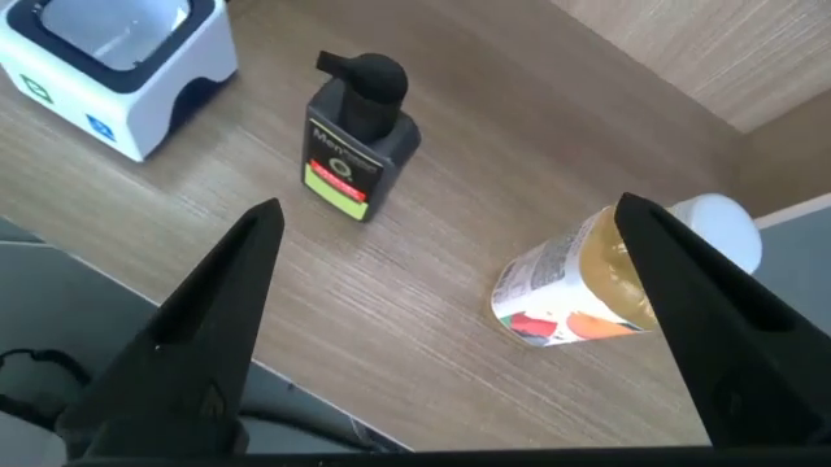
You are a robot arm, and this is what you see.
Depth estimate for the yellow bottle at x=569, y=296, please. Report lengths in millimetres. Roughly is fine. Spell it out. -> Two hundred twenty-one millimetres.
How far is the dark bottle at x=361, y=140 from me, looking through this camera (millimetres)? Roughly is fine. Spell it out. -> Two hundred thirty-three millimetres.
Quick check: width of the dark bottle at x=361, y=140 (millimetres)? Roughly is fine. Spell it out. -> Sixty-seven millimetres.
